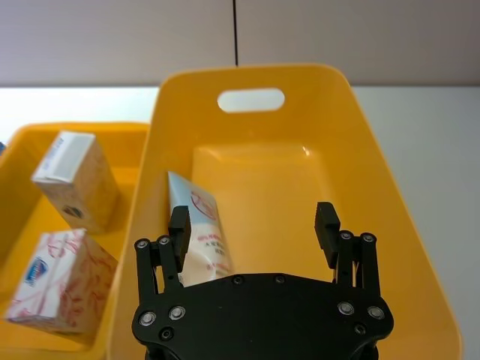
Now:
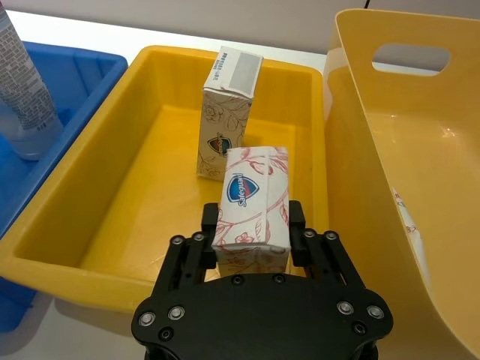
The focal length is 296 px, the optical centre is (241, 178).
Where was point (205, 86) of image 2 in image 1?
[35, 177]
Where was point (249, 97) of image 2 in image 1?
[66, 181]
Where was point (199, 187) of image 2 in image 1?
hidden
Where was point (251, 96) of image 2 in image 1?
[69, 179]
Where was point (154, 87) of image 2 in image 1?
[38, 157]
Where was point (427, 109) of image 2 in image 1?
[285, 135]
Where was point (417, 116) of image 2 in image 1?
[280, 142]
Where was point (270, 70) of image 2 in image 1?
[125, 133]
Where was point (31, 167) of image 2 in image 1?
out of view
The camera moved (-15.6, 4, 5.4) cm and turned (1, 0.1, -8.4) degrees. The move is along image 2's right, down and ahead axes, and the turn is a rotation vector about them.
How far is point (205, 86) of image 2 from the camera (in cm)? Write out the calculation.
Same point in image 1: (35, 177)
Lens distortion: small
With the camera's turn undone = (35, 177) rotated by (-1, -0.1, 8.4) degrees = (36, 152)
Disparity in x = 36 - 205 = -169 px
Pixels from centre = 36 - 241 = -205 px
Depth = (focal length * move right - pixels from centre * move ahead) / disparity = (296 * (-15.6) - (-205) * 5.4) / (-169) = (-4617.6 - (-1107)) / (-169) = -3510.6 / (-169) = 20.8 cm
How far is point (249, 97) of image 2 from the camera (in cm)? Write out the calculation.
Same point in image 1: (66, 181)
Lens distortion: small
With the camera's turn undone = (66, 181) rotated by (-1, -0.1, 8.4) degrees = (66, 161)
Disparity in x = 66 - 249 = -183 px
Pixels from centre = 66 - 241 = -175 px
Depth = (focal length * move right - pixels from centre * move ahead) / disparity = (296 * (-15.6) - (-175) * 5.4) / (-183) = (-4617.6 - (-945)) / (-183) = -3672.6 / (-183) = 20.1 cm
